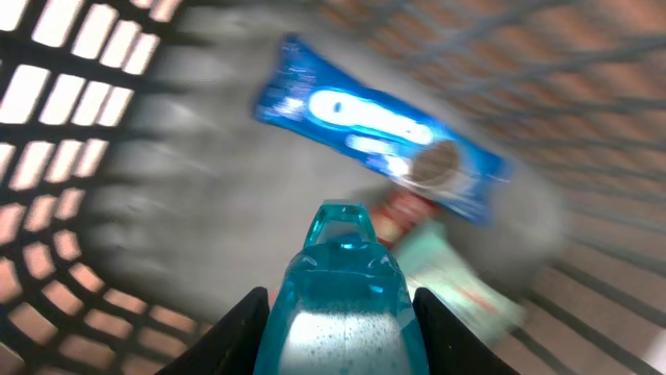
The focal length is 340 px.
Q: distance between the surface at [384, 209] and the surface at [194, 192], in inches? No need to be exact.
6
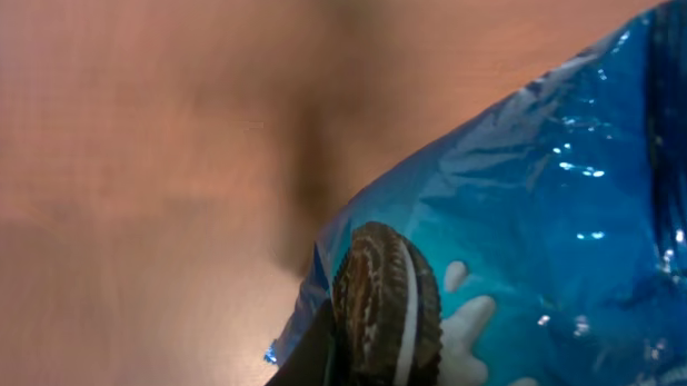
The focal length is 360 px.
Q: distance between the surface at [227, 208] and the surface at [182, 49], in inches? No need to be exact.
5
